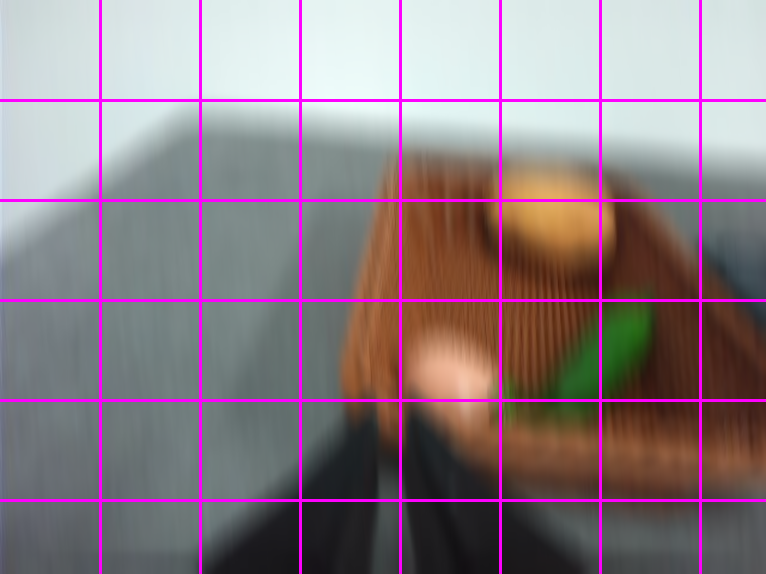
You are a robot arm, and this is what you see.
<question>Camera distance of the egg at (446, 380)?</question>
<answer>0.244 meters</answer>
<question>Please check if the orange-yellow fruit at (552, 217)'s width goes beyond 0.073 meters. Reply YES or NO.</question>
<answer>YES</answer>
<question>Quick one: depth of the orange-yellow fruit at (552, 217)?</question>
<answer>0.377 meters</answer>
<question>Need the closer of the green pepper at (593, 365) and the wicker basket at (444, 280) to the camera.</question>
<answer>The green pepper</answer>
